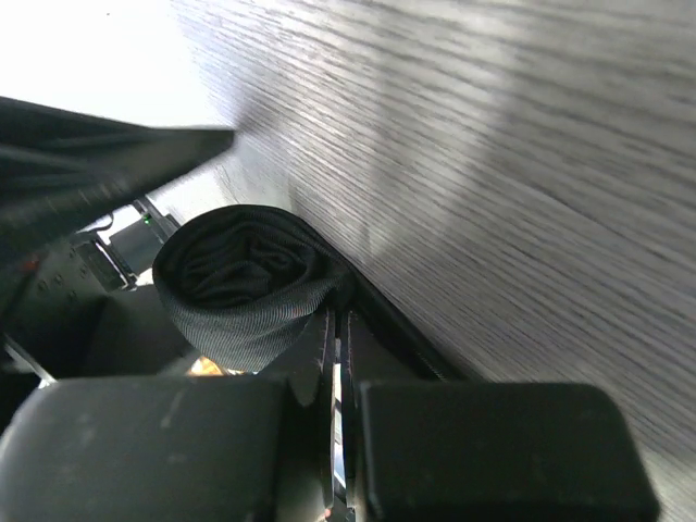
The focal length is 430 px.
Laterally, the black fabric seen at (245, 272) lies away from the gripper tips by 3.2 cm to the left.
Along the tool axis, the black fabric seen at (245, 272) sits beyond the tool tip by 0.6 cm.
